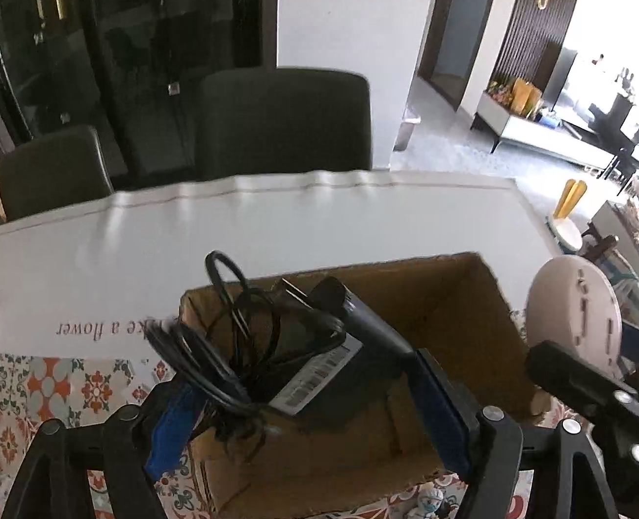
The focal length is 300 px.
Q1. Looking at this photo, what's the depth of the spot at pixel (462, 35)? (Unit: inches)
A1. Approximately 90.0 in

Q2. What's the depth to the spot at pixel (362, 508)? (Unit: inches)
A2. Approximately 9.0 in

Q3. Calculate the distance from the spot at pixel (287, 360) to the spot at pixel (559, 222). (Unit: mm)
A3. Approximately 1831 mm

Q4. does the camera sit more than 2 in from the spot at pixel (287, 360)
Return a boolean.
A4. True

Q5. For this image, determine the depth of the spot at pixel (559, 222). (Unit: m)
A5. Approximately 1.289 m

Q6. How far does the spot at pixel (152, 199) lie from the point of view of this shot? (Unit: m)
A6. Approximately 0.442 m

